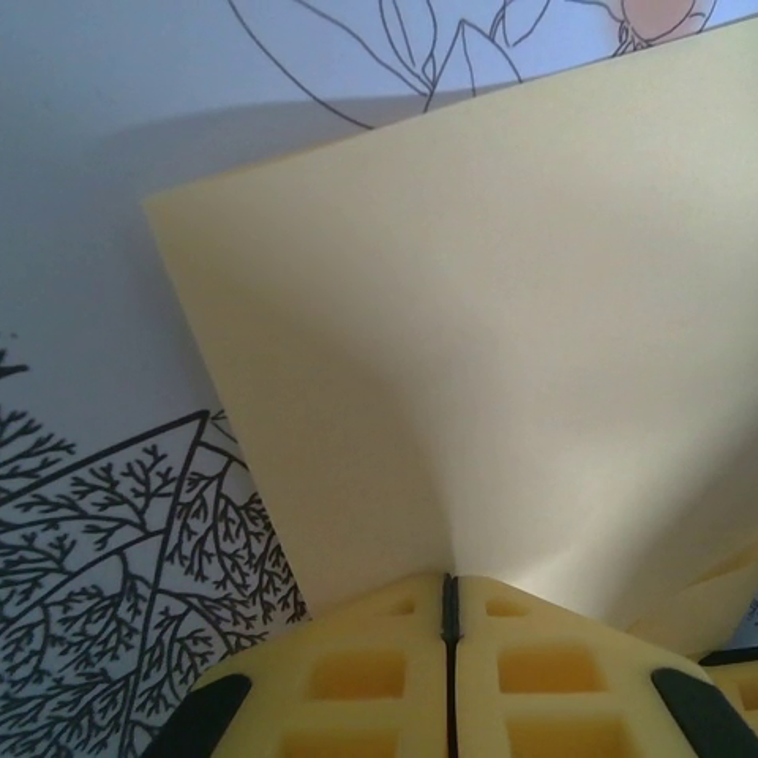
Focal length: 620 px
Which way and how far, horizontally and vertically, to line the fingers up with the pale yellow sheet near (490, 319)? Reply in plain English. Adjust 0.5 cm right and 4.3 cm up.
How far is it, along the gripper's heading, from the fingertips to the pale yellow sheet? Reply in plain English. That'd be 0.9 cm.
